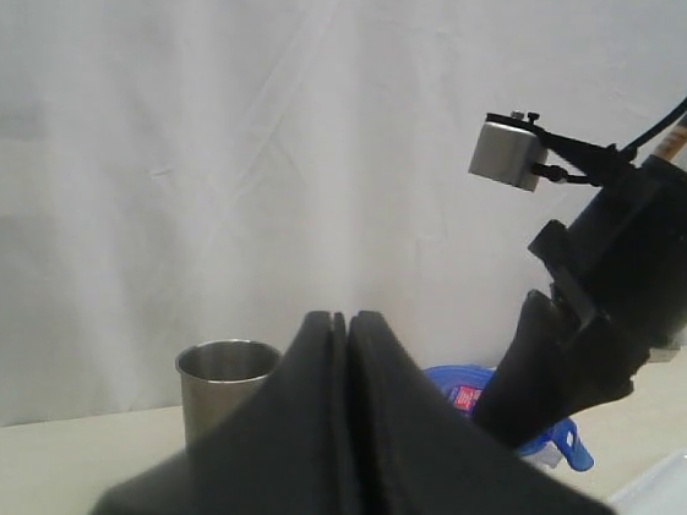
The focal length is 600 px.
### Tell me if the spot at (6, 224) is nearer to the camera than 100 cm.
Yes

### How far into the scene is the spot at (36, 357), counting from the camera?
The spot at (36, 357) sits about 57 cm away.

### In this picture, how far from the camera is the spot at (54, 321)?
Somewhere near 57 cm.

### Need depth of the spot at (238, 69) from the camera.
The camera is 56 cm from the spot at (238, 69).

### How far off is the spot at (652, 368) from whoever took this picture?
Maybe 76 cm.

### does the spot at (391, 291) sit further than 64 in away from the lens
No

